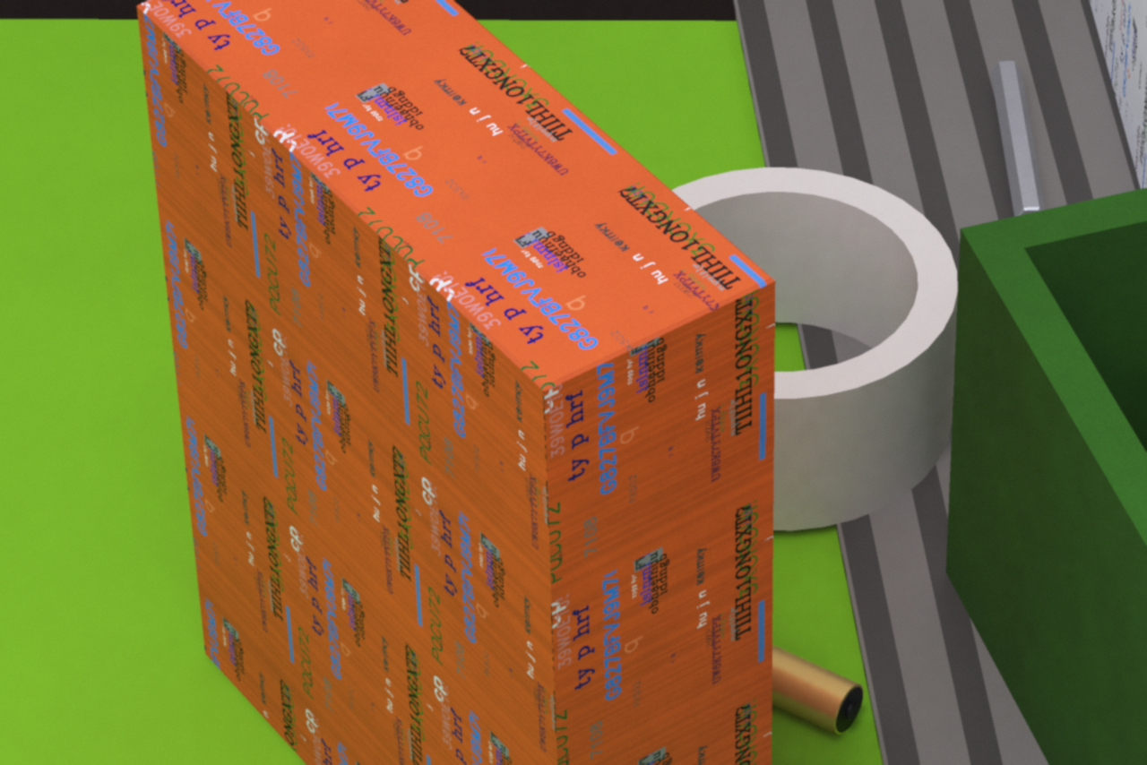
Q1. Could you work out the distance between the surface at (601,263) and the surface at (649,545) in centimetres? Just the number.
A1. 6.7

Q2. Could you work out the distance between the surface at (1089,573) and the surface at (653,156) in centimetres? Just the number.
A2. 30.2

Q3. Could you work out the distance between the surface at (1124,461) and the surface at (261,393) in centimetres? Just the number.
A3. 20.8

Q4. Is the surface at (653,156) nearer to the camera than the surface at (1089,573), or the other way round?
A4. surface at (1089,573)

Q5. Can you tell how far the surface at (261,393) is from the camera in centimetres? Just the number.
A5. 112.6

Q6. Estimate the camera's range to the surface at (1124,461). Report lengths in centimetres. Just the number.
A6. 110.4

